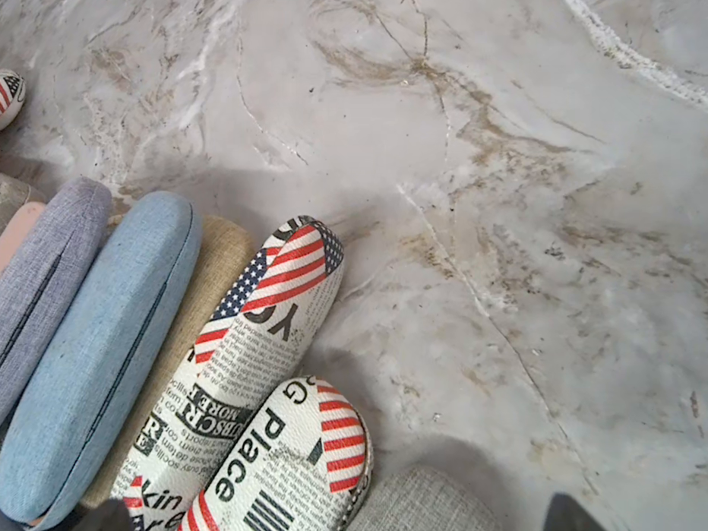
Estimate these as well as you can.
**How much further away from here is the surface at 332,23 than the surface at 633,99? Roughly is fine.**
roughly 86 mm

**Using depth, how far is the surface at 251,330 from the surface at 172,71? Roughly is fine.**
roughly 256 mm

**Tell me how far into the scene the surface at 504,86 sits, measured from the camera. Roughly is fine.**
roughly 289 mm

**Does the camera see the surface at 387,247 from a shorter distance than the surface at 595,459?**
no

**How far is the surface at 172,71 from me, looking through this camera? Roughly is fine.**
roughly 389 mm

